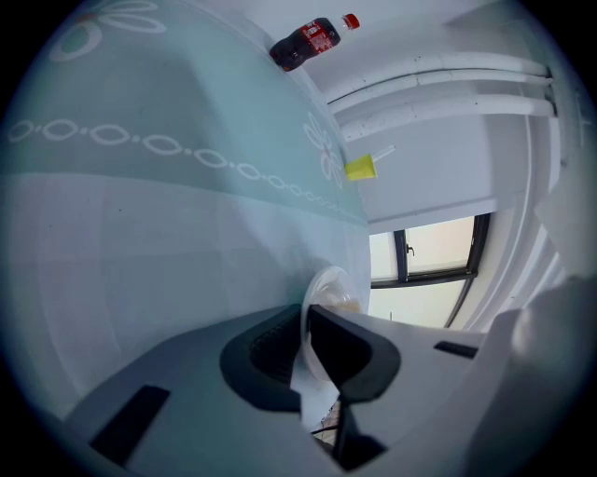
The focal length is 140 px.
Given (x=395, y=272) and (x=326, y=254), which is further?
(x=395, y=272)

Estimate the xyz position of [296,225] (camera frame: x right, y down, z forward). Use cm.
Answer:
(-0.3, -1.1, 12.5)

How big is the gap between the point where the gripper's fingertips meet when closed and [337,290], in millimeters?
53

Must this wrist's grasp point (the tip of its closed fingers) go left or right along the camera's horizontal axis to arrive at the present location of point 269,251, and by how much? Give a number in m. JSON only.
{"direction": "left", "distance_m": 0.029}

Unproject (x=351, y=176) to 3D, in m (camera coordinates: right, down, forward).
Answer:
(0.138, -0.167, 0.346)

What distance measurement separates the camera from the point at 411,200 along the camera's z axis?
2.264ft

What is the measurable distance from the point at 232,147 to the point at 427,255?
1.713 meters

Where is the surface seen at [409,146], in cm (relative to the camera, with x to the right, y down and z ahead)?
(55.6, -46.6, 52.6)

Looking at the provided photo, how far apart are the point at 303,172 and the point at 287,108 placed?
0.324 feet

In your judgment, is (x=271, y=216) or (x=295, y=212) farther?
(x=295, y=212)

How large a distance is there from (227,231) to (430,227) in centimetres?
150.1

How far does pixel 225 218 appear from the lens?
7.1 centimetres

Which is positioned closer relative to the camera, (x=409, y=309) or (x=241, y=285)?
(x=241, y=285)

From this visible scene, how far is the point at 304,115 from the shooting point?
186 mm

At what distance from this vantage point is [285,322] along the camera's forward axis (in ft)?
0.271

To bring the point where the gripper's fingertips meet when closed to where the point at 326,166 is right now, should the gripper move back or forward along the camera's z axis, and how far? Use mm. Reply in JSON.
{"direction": "forward", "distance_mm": 109}

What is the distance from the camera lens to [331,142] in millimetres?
290

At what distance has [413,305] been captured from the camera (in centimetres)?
152.1

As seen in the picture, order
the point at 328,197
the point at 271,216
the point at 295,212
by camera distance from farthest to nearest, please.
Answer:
the point at 328,197 → the point at 295,212 → the point at 271,216

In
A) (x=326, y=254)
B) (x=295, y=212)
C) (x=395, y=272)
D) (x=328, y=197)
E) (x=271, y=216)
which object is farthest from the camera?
(x=395, y=272)

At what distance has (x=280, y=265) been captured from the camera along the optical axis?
0.101 meters

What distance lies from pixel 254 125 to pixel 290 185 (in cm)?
6.2

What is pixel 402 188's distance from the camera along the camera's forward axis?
2.212ft

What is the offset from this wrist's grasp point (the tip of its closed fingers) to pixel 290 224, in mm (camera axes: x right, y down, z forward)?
(-16, -65, 8)

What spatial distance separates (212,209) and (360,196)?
0.526m

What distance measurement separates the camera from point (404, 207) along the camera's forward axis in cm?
73.3

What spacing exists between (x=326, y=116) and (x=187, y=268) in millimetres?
459
